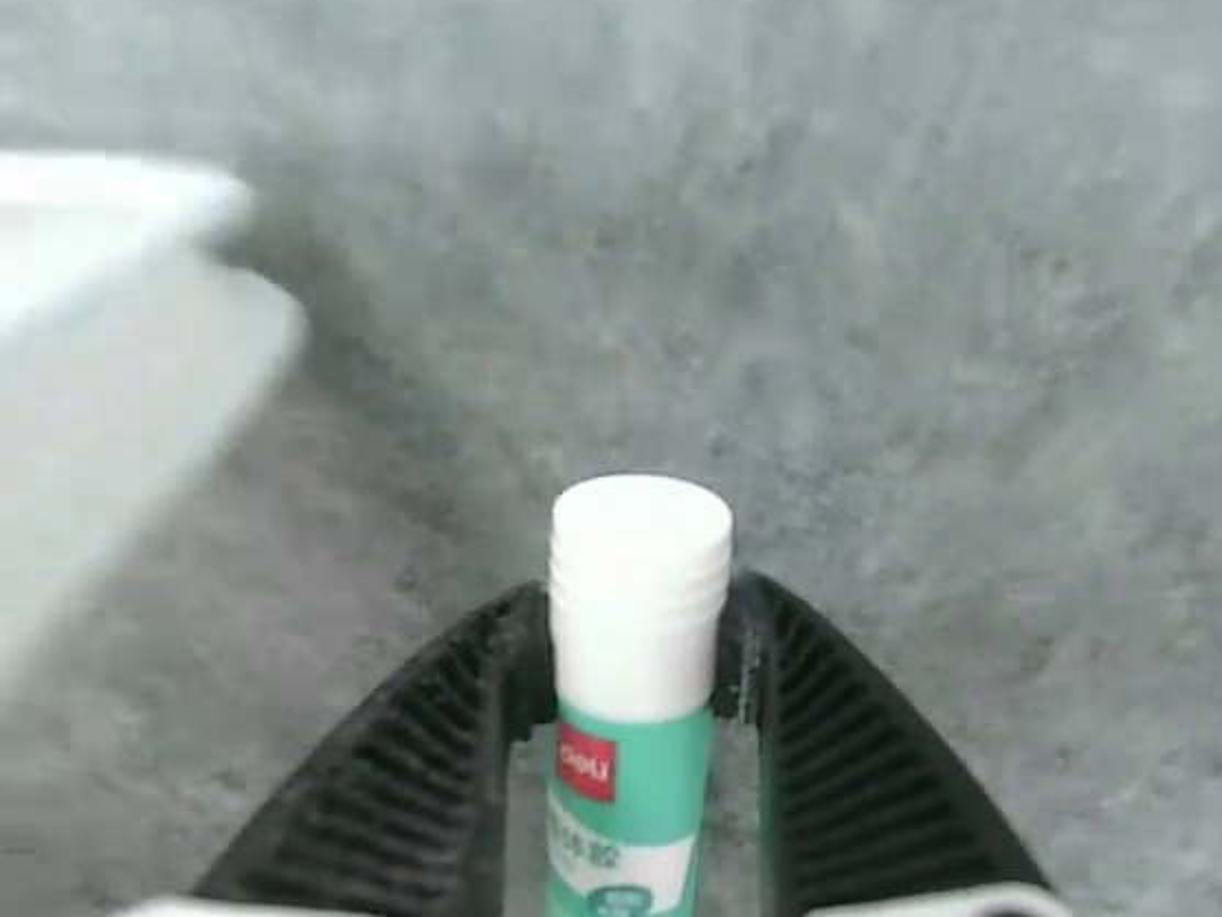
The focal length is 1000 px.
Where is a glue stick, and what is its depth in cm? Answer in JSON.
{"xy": [638, 544], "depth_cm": 11.5}
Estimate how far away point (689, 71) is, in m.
0.115
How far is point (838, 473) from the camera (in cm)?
13.1
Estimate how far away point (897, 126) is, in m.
0.116
